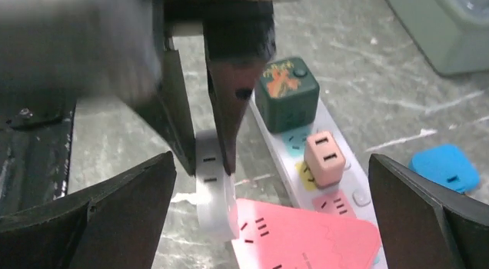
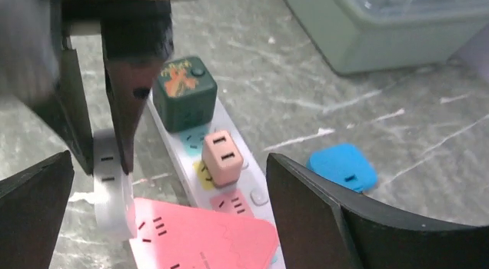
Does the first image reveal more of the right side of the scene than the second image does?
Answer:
No.
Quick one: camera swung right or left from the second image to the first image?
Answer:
Left.
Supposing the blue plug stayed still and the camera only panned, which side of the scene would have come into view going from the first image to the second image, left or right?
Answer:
Right.
